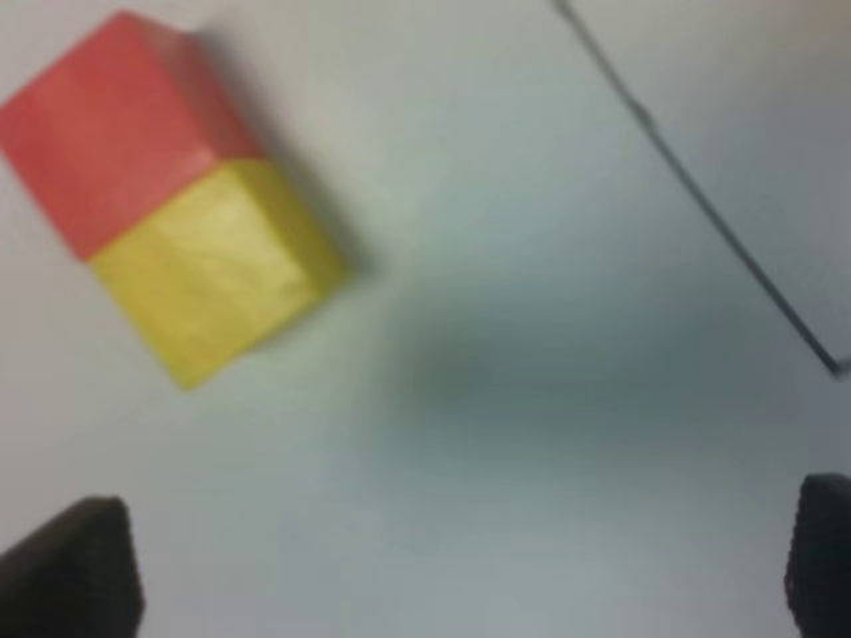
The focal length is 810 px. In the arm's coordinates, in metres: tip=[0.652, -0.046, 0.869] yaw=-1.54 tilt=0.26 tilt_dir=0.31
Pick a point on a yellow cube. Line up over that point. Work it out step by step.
Yellow cube: at (232, 258)
Going straight down, the gripper lands at: (451, 380)
Error right in the picture ≈ -0.047 m
Error up in the picture ≈ 0.034 m
Picture right, in the arm's axes = (cos(yaw), sin(yaw)) = (cos(-1.54), sin(-1.54)) = (0.031, -1.000)
Picture up, in the arm's axes = (-sin(yaw), cos(yaw)) = (1.000, 0.031)
Move = error right × picture right + error up × picture up = -0.047 × (0.031, -1.000) + 0.034 × (1.000, 0.031) = (0.033, 0.048) m
Target = tip + move = (0.652, -0.046) + (0.033, 0.048) = (0.685, 0.002) m
Length of the move = √(0.033² + 0.048²) = 0.058 m
Lined up to begin with (within 0.02 m)? 0.058 ≥ 0.02, so no
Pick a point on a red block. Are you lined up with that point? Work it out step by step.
Red block: at (130, 118)
Going straight down, the gripper lands at: (451, 380)
Error right in the picture ≈ -0.067 m
Error up in the picture ≈ 0.063 m
Picture right, in the arm's axes = (cos(yaw), sin(yaw)) = (cos(-1.54), sin(-1.54)) = (0.031, -1.000)
Picture up, in the arm's axes = (-sin(yaw), cos(yaw)) = (1.000, 0.031)
Move = error right × picture right + error up × picture up = -0.067 × (0.031, -1.000) + 0.063 × (1.000, 0.031) = (0.061, 0.069) m
Target = tip + move = (0.652, -0.046) + (0.061, 0.069) = (0.713, 0.023) m
Length of the move = √(0.061² + 0.069²) = 0.092 m
Lined up (within 0.02 m)? 0.092 ≥ 0.02, so no
